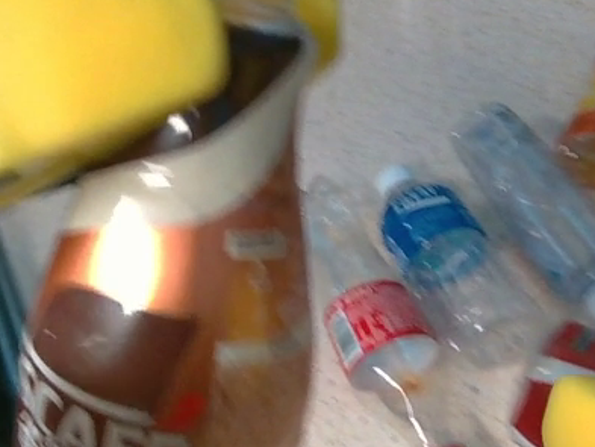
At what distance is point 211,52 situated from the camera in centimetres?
8.3

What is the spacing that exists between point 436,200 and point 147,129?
350 millimetres

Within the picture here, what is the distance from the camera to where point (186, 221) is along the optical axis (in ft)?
0.302

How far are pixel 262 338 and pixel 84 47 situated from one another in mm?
54

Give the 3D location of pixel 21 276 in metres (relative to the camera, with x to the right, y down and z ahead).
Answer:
(-0.294, 0.057, 0.612)

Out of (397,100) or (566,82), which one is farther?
(397,100)

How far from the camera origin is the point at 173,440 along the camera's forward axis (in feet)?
0.317

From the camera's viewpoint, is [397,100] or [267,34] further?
[397,100]

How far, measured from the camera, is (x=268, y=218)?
98 millimetres

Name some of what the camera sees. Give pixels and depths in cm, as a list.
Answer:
- brown bottle (165,347): 9.4 cm

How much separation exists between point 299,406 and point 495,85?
49.4 centimetres

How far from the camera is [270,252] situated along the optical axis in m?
0.099

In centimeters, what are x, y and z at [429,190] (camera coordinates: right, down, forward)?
(9.1, -2.4, 42.5)

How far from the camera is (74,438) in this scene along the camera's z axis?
97 mm

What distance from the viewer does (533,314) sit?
1.347 ft

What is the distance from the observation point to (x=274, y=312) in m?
0.101

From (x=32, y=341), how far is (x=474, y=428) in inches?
13.45

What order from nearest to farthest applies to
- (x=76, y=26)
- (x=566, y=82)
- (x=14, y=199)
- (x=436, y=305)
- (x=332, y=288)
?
(x=76, y=26)
(x=14, y=199)
(x=436, y=305)
(x=332, y=288)
(x=566, y=82)
